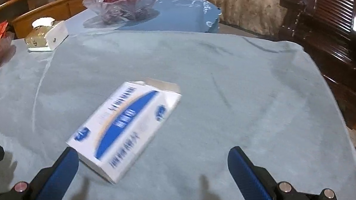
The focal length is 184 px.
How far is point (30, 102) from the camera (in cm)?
26.2
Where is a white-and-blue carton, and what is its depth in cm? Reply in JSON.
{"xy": [123, 130], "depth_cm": 16.0}
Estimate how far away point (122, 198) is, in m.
0.143
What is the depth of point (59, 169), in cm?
8.4
